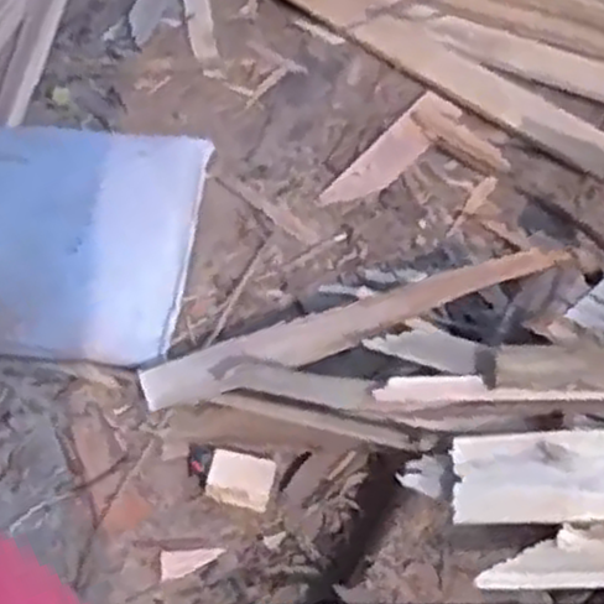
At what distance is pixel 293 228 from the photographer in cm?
192.3

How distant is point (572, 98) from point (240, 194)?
803mm

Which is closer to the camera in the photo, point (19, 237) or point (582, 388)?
point (582, 388)

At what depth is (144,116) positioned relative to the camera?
214.2 cm

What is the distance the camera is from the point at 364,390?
1.415 meters

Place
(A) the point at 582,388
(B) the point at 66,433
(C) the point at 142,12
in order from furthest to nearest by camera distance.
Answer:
(C) the point at 142,12, (B) the point at 66,433, (A) the point at 582,388

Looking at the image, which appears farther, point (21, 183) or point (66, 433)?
point (21, 183)

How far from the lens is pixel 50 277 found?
5.643 feet

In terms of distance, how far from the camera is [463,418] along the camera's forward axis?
1360 millimetres

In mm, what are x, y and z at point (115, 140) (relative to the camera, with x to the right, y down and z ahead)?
(-385, -332, 1943)

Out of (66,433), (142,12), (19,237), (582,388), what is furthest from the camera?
(142,12)

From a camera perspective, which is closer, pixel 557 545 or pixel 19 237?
pixel 557 545

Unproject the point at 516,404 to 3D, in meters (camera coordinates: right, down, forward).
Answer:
(0.291, 0.142, 1.336)

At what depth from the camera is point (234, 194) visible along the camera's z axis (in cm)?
200.0

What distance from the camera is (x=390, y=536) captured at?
133.6 centimetres

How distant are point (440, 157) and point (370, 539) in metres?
0.979

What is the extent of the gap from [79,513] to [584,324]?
859 mm

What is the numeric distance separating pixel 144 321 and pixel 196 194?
1.108ft

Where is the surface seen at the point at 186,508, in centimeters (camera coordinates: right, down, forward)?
(-18.8, 33.5, 151.3)

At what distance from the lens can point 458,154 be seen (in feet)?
6.865

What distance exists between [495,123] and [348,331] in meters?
0.826

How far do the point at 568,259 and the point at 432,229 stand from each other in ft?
1.241

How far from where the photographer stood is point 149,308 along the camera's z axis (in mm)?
1724
